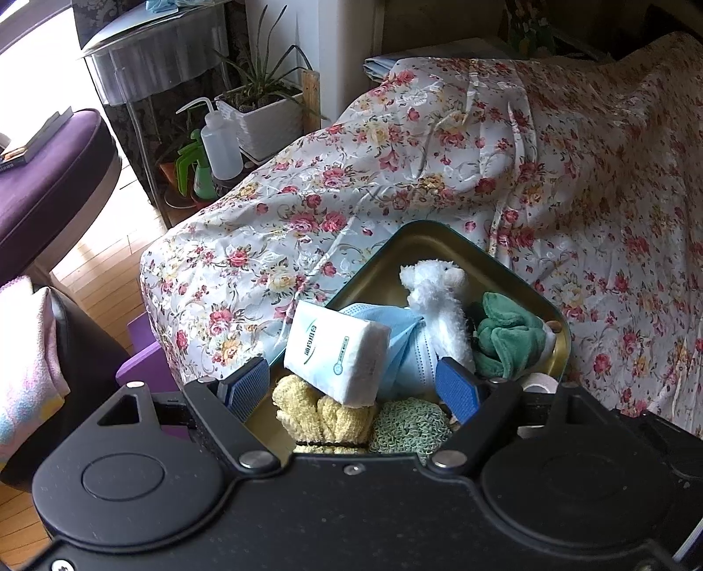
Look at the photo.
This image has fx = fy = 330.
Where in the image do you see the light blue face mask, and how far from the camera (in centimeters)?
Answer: (406, 341), 24.0 cm
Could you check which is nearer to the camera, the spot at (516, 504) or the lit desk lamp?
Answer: not in view
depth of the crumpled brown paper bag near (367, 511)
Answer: not in frame
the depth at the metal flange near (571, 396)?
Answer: not visible
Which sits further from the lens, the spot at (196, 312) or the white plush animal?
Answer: the spot at (196, 312)
